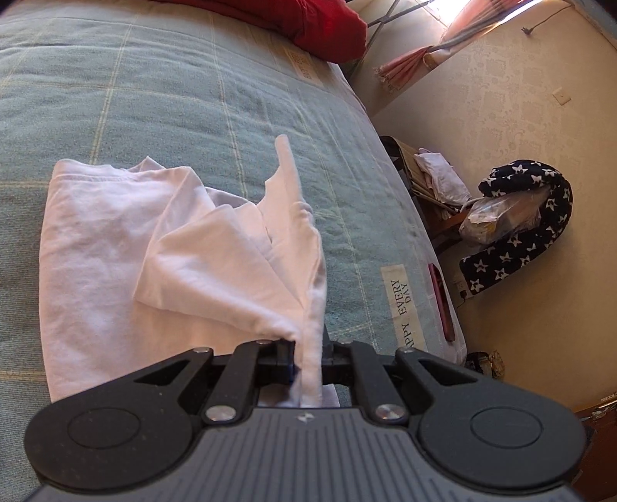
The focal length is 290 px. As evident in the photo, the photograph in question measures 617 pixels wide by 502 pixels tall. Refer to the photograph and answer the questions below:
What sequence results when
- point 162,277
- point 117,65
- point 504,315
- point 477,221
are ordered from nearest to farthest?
point 162,277 → point 117,65 → point 477,221 → point 504,315

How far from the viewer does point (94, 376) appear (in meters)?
0.14

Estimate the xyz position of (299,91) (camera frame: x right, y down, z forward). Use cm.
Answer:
(-1.2, -33.4, 49.8)

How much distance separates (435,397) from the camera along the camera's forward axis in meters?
0.06

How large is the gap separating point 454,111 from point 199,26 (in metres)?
1.49

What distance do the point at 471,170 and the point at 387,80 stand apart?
912mm

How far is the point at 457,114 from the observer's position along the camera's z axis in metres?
1.33

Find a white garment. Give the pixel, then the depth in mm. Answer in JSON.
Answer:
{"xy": [116, 239], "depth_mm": 181}

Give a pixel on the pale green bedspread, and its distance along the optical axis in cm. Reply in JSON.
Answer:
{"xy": [162, 97], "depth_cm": 27.5}

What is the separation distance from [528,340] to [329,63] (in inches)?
58.61

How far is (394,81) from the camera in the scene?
64.99 inches

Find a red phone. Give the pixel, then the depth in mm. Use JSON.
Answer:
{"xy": [440, 305], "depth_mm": 513}

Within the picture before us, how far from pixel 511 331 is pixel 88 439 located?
1593mm

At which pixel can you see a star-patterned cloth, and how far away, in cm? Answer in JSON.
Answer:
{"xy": [532, 232], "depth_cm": 79.8}

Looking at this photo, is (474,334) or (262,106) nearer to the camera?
(262,106)

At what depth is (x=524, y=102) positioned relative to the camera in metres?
1.02

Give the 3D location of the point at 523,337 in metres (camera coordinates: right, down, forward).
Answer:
(1.096, 0.383, 1.102)

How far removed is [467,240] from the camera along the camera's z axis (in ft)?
2.95

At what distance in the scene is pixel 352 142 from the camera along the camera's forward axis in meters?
0.54

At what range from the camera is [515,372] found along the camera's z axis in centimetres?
111.5
